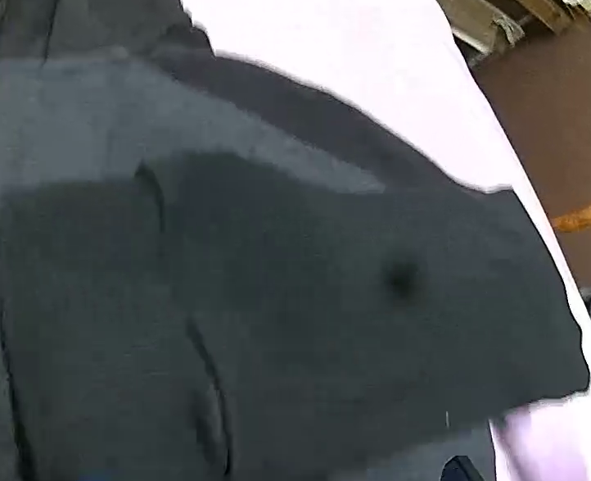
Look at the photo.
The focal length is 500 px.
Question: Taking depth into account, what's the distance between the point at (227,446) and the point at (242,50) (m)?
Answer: Looks like 0.191 m.

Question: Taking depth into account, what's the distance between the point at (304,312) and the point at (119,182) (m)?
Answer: Looks like 0.064 m.

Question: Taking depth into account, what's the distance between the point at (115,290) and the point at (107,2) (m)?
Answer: Looks like 0.122 m.

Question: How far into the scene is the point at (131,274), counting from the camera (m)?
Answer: 0.123 m from the camera.

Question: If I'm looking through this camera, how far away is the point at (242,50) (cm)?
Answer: 23.9 cm.

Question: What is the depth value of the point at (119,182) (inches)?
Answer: Depth: 5.3 in.

